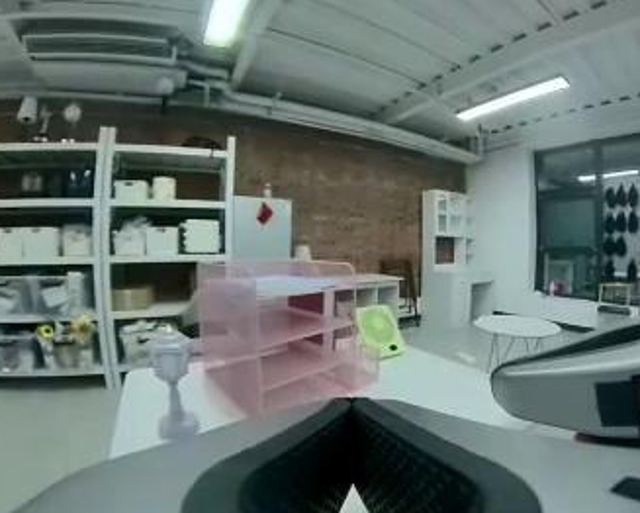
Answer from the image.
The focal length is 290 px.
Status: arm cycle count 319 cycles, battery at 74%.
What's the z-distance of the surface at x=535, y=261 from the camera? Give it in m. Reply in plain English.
Estimated at 3.7 meters.
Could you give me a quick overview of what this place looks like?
It is an indoor room with a white table in front, holding a pink mesh tiered rack, a pale goblet-shaped object and a bright green item. Behind it are white shelves filled with bins and other items, along with more white furniture. There is also a window on the right.
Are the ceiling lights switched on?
Yes, they are on.
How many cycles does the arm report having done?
319 cycles
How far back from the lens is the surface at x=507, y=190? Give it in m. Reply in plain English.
Depth: 3.9 meters.
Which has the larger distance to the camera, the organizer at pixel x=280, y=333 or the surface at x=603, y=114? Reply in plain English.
It would be the surface at x=603, y=114.
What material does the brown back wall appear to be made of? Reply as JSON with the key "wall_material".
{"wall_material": "brick"}
